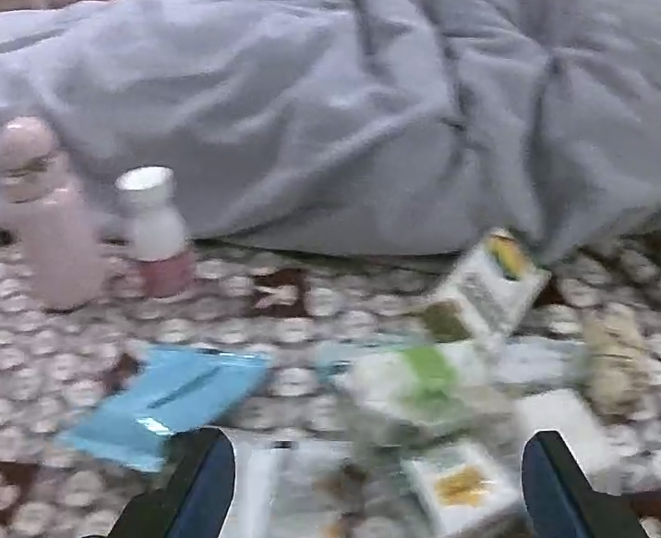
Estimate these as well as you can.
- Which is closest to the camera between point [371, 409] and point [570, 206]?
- point [371, 409]
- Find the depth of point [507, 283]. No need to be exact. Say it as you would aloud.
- thirty-seven centimetres
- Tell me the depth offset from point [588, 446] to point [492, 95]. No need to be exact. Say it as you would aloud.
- fifteen centimetres
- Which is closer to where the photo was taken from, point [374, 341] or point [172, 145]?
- point [374, 341]
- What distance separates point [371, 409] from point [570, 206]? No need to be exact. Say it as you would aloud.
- twenty-three centimetres
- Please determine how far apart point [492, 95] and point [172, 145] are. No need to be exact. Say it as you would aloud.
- twenty-seven centimetres
